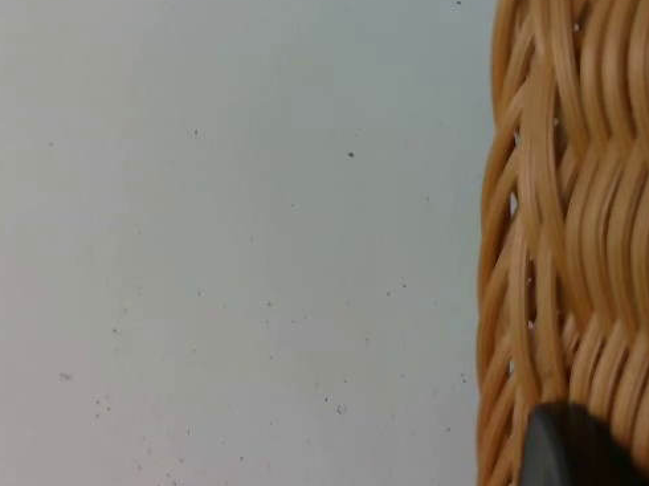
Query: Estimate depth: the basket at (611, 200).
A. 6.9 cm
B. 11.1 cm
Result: B. 11.1 cm
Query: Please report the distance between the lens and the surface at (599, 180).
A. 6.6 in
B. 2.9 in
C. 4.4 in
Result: C. 4.4 in
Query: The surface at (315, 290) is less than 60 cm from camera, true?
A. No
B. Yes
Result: B. Yes
